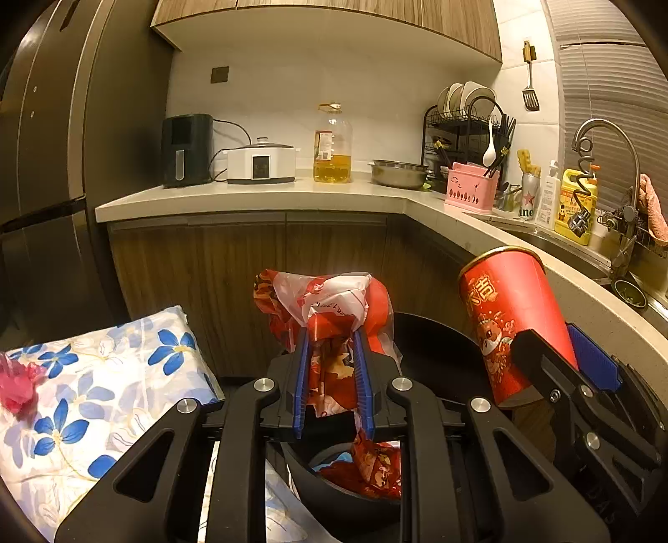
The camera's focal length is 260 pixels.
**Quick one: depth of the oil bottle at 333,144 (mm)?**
917

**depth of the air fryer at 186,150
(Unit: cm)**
78.9

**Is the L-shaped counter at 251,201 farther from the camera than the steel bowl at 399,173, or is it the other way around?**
steel bowl

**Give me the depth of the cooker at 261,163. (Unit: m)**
0.808

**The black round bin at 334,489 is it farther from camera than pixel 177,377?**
no

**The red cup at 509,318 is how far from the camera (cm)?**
10.9

